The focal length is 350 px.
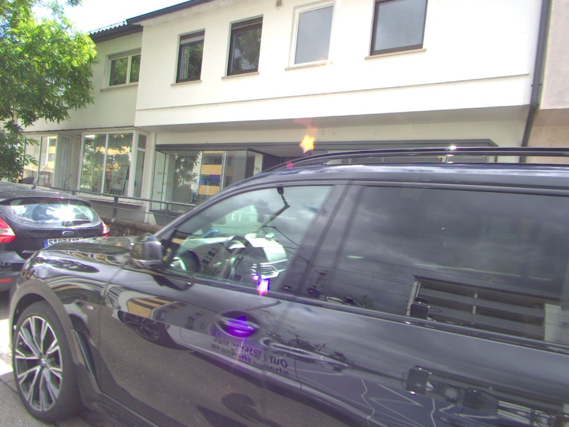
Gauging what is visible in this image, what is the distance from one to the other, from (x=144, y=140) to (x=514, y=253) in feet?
39.9

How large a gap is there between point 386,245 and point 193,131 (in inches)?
402

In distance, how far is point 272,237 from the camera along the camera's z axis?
337 centimetres

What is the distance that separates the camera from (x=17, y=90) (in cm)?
1008

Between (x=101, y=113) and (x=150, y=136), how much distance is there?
3.00 meters

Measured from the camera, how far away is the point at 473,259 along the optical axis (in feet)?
3.90

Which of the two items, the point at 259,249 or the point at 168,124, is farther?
the point at 168,124

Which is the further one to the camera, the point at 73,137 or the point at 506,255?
the point at 73,137

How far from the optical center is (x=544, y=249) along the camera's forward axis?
1.25 meters

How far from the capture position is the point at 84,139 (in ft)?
42.3

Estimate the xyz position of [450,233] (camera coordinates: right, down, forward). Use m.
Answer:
(0.55, 0.06, 1.20)

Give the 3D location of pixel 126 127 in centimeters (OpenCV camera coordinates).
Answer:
(-525, -272, 1149)

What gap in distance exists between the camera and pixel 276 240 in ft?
10.7

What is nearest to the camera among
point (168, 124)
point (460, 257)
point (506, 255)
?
point (506, 255)

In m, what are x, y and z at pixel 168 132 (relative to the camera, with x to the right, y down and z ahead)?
(-3.75, -2.50, 11.18)

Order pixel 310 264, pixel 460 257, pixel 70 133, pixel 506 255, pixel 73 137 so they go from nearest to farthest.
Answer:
pixel 506 255
pixel 460 257
pixel 310 264
pixel 70 133
pixel 73 137

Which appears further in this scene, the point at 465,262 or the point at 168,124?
the point at 168,124

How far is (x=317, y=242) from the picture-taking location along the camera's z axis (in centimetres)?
149

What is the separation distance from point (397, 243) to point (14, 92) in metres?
12.5

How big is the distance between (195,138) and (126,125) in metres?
3.39

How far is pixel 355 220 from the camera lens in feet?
4.68

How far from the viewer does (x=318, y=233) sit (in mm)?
1465

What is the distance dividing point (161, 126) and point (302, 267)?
8.79 m
